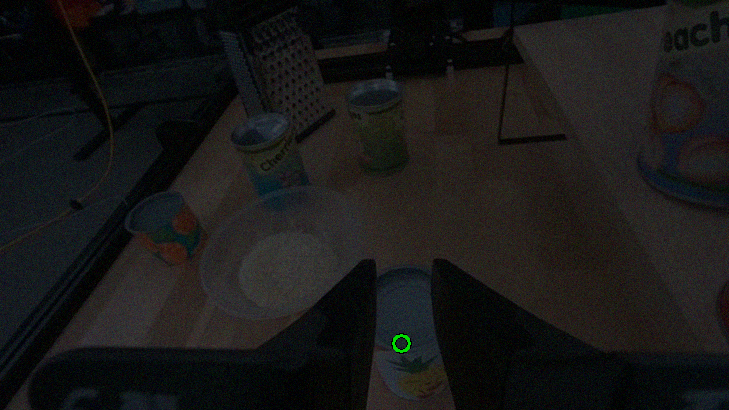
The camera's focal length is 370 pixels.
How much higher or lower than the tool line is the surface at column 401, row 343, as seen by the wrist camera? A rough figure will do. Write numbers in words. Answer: One hundred millimetres down.
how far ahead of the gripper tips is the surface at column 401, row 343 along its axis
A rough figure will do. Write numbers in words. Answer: Eighty-eight millimetres.
